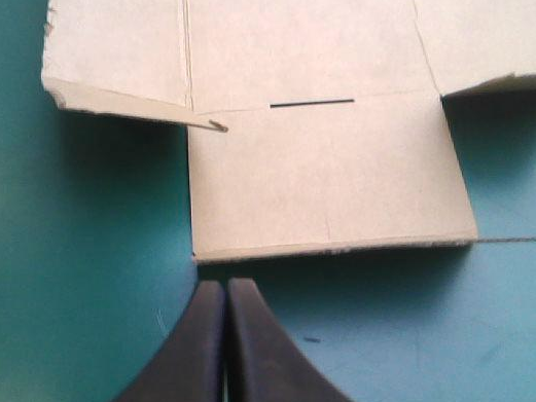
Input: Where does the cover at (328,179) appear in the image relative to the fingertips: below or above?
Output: above
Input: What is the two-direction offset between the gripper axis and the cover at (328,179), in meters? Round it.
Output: 0.07 meters right, 0.05 meters down
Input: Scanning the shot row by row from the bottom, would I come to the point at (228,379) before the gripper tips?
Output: yes
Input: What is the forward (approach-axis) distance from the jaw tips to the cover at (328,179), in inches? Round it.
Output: 9 inches
